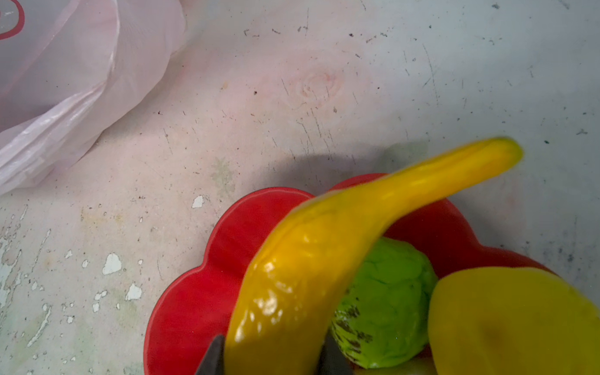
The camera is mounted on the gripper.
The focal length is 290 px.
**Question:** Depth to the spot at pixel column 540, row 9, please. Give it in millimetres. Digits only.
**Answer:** 238

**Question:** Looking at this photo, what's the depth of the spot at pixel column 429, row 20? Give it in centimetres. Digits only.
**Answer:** 25.1

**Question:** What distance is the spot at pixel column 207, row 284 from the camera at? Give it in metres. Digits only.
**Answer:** 0.197

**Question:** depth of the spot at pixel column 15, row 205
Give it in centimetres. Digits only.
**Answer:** 29.2

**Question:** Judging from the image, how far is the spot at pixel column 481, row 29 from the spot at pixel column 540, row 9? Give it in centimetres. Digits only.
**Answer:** 4.1

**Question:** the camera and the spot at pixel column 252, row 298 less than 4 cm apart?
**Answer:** nope

